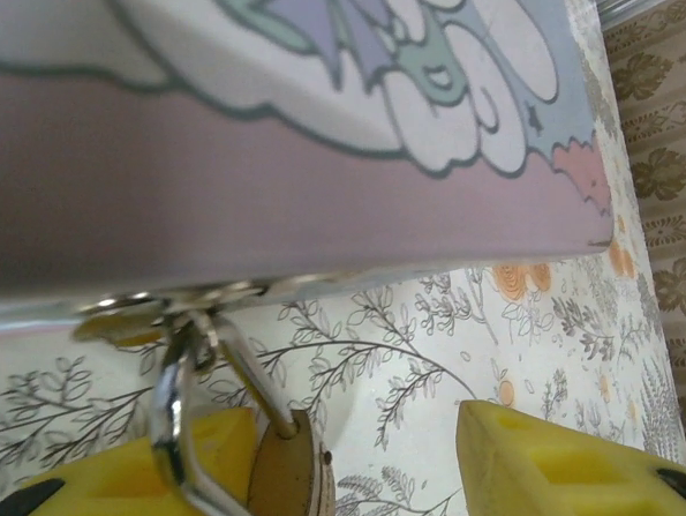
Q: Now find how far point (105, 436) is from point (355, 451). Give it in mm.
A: It comes to 69 mm.
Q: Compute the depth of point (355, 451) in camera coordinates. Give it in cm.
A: I'd say 12.9 cm.
